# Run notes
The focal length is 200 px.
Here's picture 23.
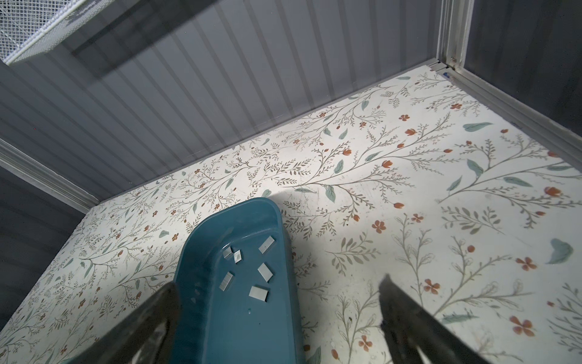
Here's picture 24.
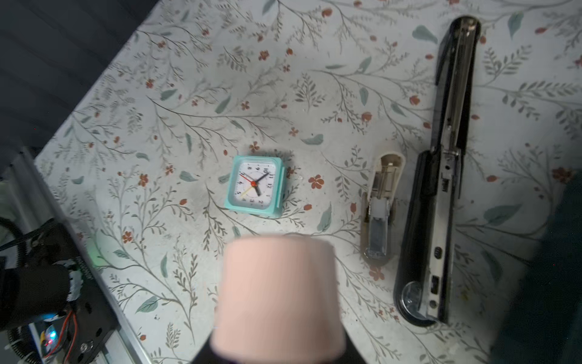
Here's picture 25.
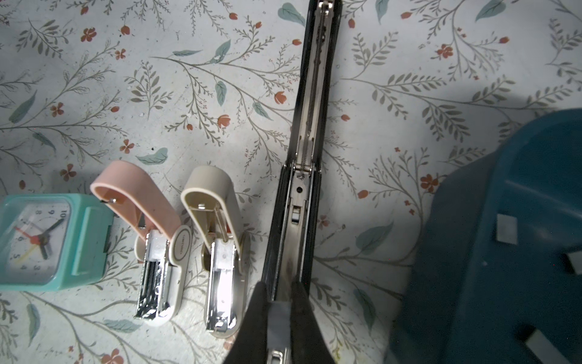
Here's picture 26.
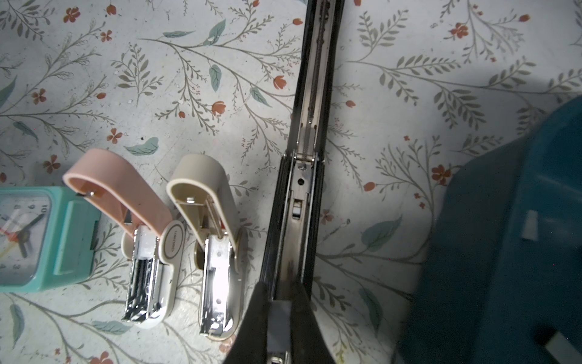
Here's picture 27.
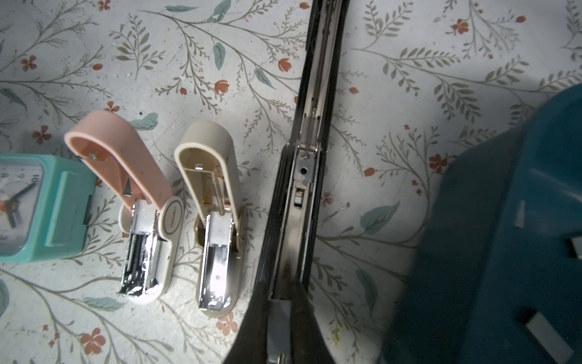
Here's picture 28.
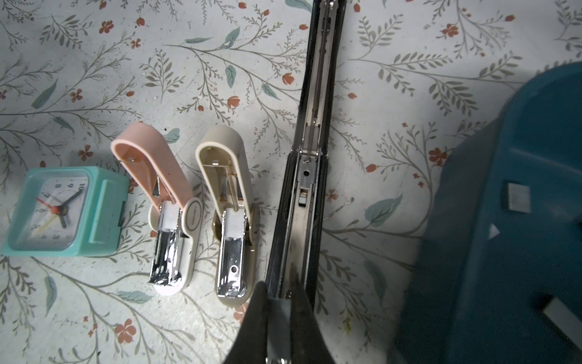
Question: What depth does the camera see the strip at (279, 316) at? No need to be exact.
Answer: 0.07 m

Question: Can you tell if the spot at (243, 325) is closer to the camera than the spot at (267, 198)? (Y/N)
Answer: Y

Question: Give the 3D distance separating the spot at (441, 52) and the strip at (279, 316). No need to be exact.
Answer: 0.23 m

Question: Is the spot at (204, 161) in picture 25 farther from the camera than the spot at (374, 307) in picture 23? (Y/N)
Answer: N

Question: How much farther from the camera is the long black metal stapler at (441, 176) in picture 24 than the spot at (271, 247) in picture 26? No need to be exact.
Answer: 0.06 m

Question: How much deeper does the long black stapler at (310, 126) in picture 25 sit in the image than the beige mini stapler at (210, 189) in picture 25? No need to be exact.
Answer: 0.05 m

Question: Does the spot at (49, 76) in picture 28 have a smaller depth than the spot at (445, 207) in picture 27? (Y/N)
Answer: N

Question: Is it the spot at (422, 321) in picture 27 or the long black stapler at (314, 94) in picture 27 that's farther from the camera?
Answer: The long black stapler at (314, 94) in picture 27

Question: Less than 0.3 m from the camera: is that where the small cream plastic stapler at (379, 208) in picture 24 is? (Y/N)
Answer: Y

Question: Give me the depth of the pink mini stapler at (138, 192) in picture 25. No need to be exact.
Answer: 0.10 m

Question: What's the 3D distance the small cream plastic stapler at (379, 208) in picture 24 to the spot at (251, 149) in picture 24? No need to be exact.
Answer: 0.17 m

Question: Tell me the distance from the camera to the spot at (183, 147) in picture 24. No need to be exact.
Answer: 0.30 m

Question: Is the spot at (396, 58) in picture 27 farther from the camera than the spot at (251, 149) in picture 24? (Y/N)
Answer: N

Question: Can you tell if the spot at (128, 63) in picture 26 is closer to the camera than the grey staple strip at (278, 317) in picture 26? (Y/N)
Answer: N

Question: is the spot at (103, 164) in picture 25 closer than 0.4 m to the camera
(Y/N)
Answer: Y

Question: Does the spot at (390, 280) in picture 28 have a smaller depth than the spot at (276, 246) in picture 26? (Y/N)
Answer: N

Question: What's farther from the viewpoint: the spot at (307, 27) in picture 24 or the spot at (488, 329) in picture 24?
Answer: The spot at (307, 27) in picture 24

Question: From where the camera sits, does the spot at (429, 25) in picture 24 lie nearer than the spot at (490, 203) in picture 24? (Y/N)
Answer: N

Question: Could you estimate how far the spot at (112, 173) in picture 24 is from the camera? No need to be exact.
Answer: 0.32 m

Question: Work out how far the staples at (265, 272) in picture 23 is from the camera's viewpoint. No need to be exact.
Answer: 0.29 m

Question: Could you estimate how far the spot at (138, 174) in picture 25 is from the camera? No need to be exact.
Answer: 0.11 m

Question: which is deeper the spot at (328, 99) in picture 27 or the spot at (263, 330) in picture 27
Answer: The spot at (328, 99) in picture 27

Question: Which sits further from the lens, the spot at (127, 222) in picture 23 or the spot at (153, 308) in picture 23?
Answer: The spot at (127, 222) in picture 23

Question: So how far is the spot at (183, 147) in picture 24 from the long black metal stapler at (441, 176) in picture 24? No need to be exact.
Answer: 0.31 m

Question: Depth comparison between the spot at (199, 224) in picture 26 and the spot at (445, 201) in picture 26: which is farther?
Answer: The spot at (445, 201) in picture 26

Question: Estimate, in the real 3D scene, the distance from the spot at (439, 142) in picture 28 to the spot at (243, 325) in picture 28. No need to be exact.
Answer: 0.18 m

